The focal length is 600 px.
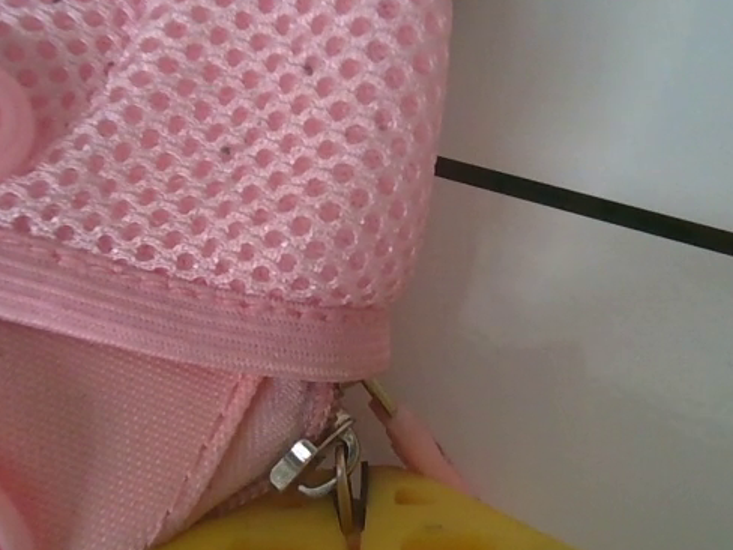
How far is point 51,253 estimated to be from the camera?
69 millimetres

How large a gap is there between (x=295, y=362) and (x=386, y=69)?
0.130ft

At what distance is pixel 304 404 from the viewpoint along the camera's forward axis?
78mm

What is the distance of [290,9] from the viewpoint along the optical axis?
0.076m

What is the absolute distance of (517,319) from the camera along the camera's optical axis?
0.357 feet

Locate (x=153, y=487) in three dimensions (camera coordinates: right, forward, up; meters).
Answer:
(-0.026, 0.071, -0.026)

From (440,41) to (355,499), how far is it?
6.3 centimetres

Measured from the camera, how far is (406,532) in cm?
6.9

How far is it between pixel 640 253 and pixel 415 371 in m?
0.045

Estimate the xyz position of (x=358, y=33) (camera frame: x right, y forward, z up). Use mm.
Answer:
(-1, 77, 31)

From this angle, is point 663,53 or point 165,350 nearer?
point 165,350

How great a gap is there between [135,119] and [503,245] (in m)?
0.068

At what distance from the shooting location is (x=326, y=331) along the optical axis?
77 millimetres

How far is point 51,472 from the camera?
0.069m

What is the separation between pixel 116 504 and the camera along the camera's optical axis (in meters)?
0.070

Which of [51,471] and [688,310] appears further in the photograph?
[688,310]

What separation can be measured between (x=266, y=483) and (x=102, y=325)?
29 millimetres

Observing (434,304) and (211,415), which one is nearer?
(211,415)

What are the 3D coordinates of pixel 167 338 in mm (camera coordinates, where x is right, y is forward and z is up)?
(-24, 71, -8)

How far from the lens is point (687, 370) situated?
0.331ft
